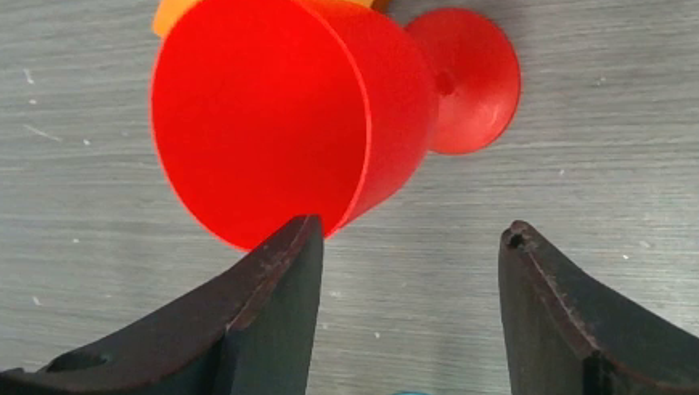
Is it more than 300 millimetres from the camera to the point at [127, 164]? yes
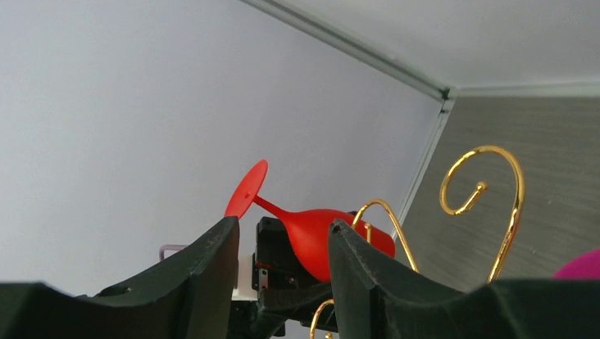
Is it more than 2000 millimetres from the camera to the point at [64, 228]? no
